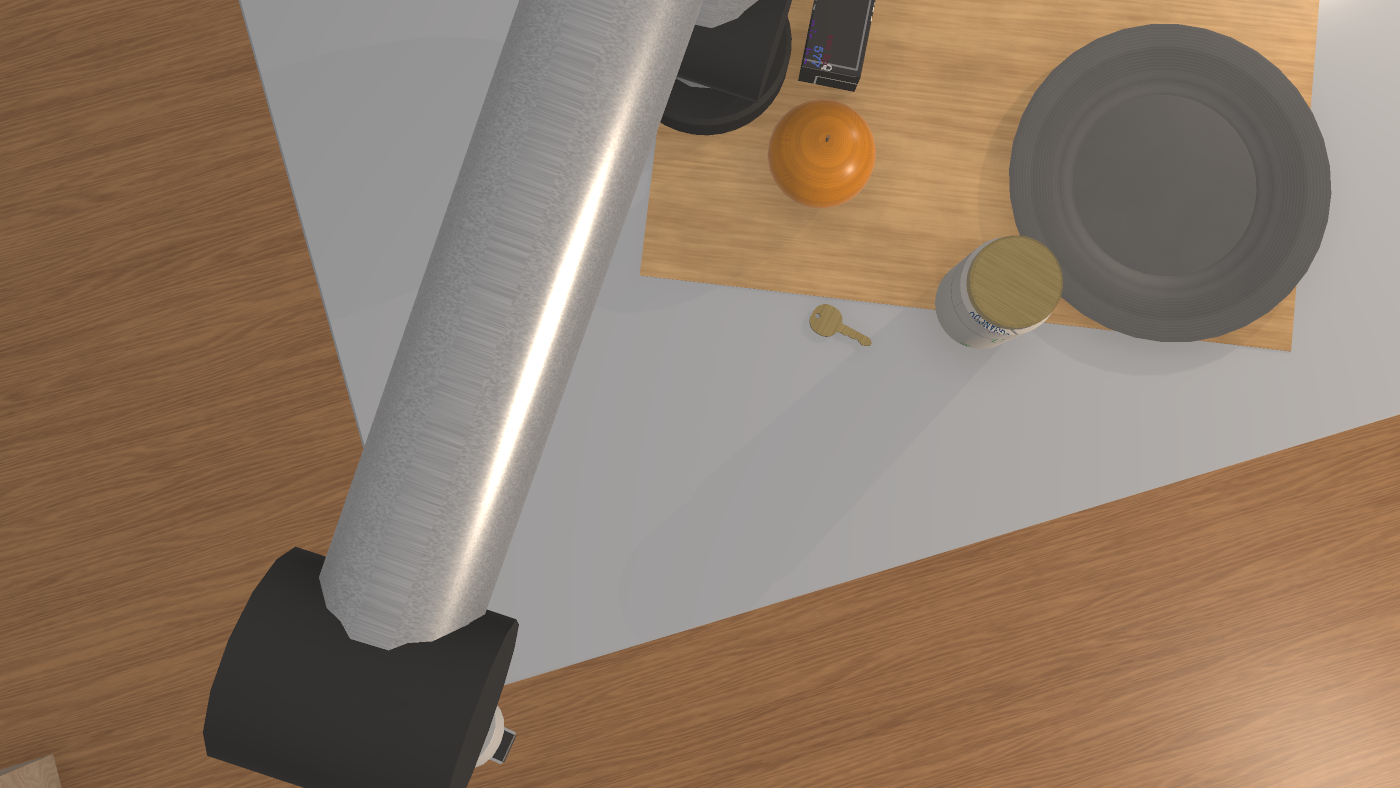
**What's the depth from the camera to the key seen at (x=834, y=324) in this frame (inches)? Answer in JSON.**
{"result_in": 38.4}

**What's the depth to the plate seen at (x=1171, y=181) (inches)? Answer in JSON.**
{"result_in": 38.8}

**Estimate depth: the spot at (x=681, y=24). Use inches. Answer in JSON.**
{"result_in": 21.5}

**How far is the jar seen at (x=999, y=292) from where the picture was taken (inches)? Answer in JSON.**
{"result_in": 34.0}

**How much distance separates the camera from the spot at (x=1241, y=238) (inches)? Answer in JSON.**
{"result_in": 38.7}

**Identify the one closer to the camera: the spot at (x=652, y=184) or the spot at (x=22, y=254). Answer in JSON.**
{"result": "spot at (x=652, y=184)"}

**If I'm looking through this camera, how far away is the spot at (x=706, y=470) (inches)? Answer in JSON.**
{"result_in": 38.2}

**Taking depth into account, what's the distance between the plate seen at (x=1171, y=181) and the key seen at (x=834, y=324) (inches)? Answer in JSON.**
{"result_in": 11.5}

